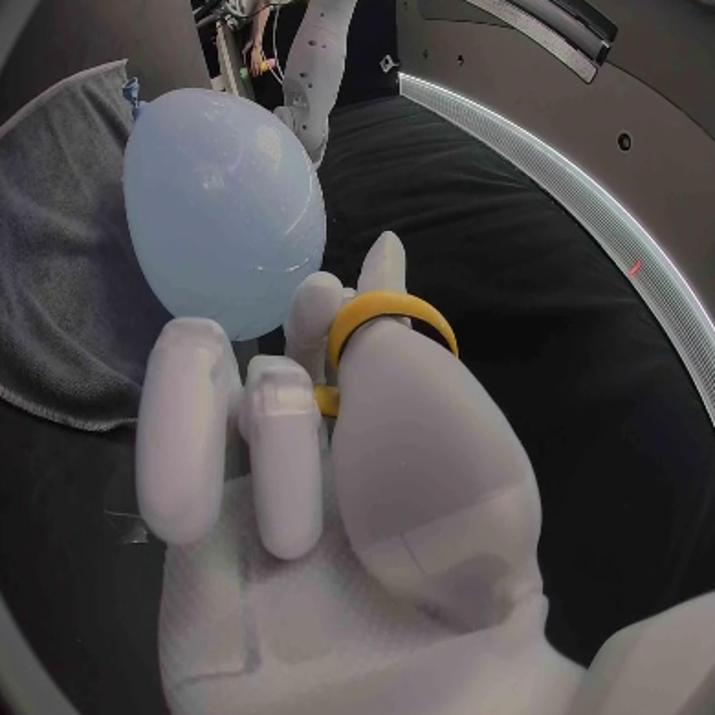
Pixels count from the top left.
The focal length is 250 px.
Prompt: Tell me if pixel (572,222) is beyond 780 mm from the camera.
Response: yes

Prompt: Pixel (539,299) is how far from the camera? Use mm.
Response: roughly 872 mm

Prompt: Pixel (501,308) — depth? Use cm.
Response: roughly 87 cm

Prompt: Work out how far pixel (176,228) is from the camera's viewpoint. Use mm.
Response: roughly 132 mm

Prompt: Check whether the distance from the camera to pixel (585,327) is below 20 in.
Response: no

